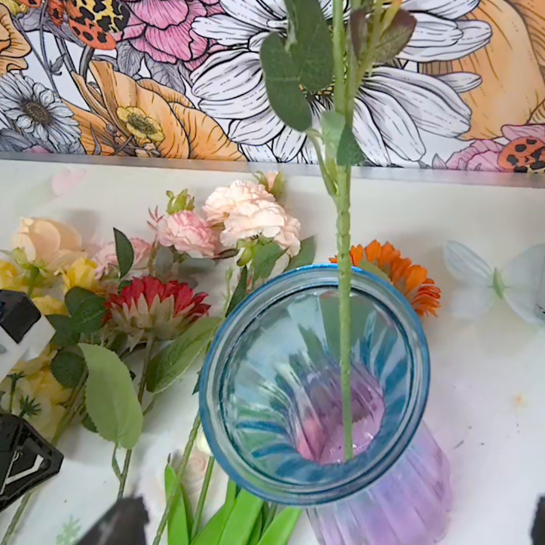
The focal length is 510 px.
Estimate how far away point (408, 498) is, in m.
0.295
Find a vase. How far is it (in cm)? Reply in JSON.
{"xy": [254, 400], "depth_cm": 24.0}
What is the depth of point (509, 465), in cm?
37.8
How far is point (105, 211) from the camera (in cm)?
63.0
